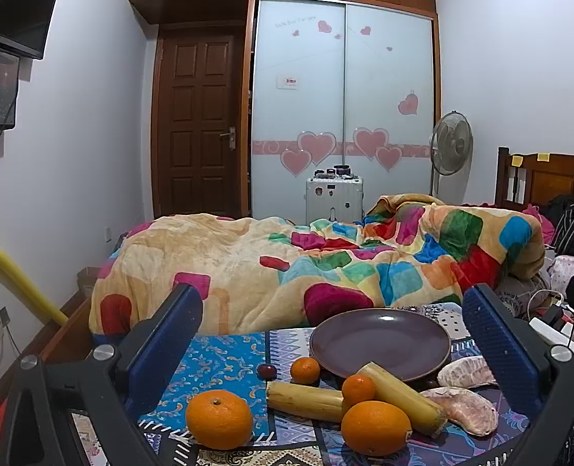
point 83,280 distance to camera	158 cm
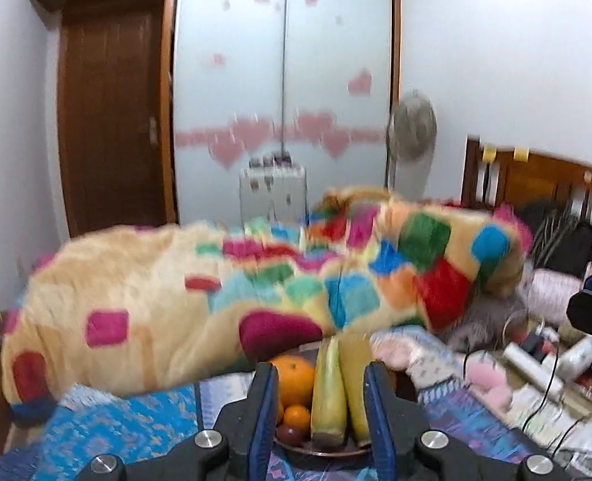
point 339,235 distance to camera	120 cm
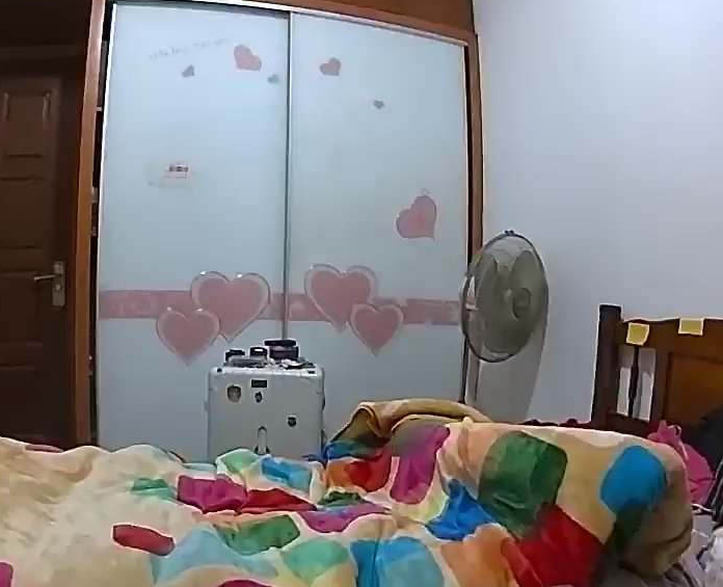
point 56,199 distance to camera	256 cm
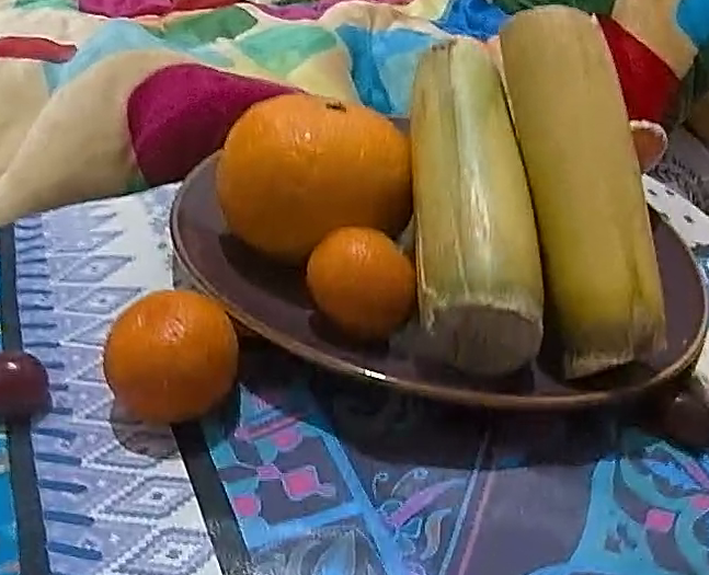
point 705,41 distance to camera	58 cm
